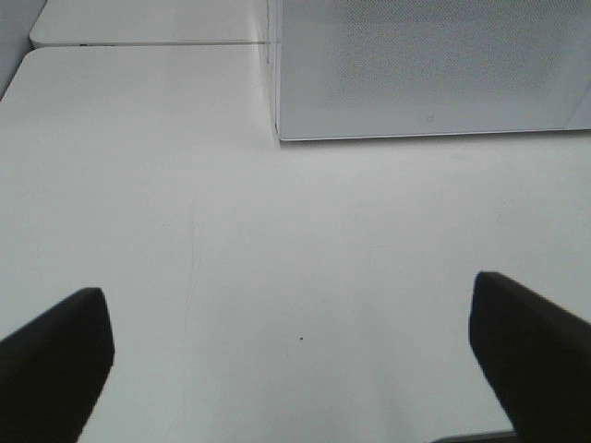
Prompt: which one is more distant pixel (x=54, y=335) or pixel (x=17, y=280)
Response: Pixel (x=17, y=280).

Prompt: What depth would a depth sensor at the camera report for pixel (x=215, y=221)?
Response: 46.1 centimetres.

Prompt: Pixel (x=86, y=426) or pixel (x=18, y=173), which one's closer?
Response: Pixel (x=86, y=426).

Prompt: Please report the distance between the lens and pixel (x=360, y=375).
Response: 36.1 centimetres.

